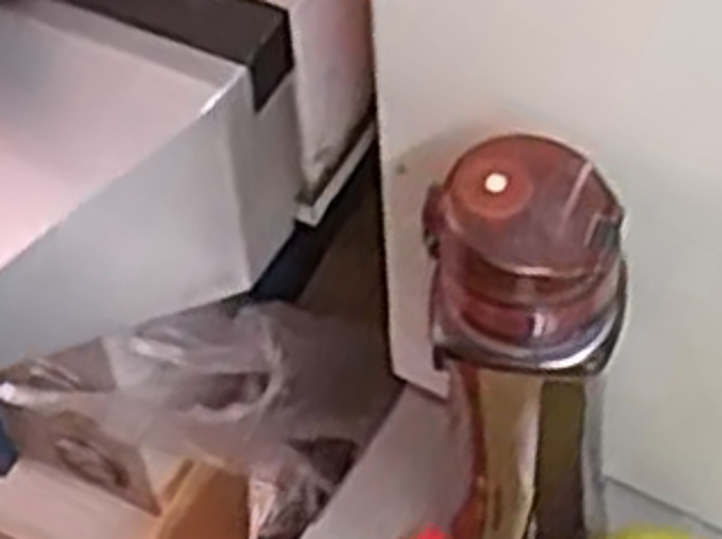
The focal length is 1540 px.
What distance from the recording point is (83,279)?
0.62m

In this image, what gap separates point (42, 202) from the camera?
1.976 ft

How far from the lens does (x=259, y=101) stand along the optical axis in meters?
0.62

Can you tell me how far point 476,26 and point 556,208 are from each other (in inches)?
3.43

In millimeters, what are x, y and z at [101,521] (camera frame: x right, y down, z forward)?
(-222, 216, 1324)

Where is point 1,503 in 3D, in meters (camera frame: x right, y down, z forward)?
(-0.318, 0.207, 1.370)

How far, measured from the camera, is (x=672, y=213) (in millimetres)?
589

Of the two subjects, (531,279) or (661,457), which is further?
(661,457)

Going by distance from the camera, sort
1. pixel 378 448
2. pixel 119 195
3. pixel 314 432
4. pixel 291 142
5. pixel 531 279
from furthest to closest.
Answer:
pixel 314 432, pixel 378 448, pixel 291 142, pixel 119 195, pixel 531 279

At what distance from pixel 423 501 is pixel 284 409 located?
288mm

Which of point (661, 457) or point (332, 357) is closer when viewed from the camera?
point (661, 457)

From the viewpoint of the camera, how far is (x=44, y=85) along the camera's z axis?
2.009ft

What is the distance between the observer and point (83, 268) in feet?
2.01

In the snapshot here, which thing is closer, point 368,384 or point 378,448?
point 378,448

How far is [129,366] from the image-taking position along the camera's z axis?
1023mm

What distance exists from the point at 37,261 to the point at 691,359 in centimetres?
27.2

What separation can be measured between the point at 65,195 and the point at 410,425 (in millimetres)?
227

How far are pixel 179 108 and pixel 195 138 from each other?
1.5 cm

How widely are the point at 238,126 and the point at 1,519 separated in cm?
86.6

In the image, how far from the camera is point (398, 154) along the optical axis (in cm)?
61.8

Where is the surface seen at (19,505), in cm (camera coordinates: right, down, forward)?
(-30.0, 20.7, 136.1)

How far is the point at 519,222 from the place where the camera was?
0.50 meters

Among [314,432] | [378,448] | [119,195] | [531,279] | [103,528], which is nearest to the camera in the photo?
[531,279]
